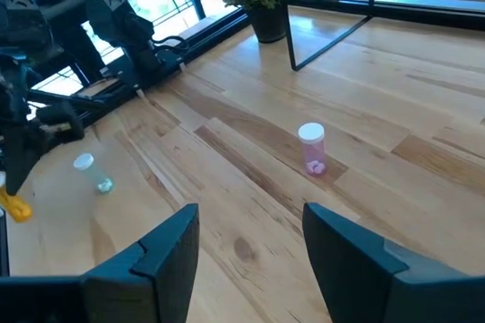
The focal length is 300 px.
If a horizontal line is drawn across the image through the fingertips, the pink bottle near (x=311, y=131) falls above it.
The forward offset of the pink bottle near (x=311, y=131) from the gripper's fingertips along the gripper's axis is 20.8 cm.
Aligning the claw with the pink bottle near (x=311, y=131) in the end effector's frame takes 7.7 cm right and 2.1 cm down.
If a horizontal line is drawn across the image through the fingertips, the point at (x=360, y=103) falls above it.
